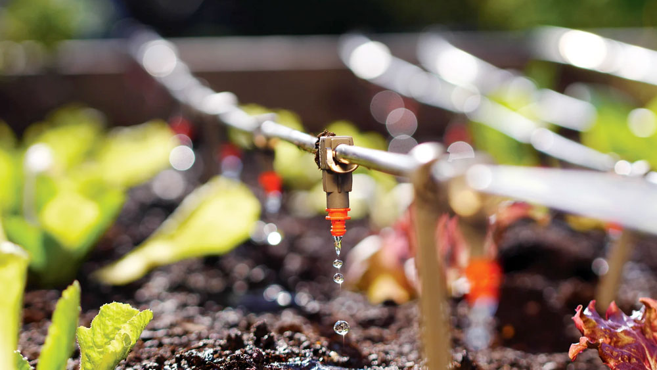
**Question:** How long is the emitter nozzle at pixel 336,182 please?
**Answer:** approx. 3.1 centimeters

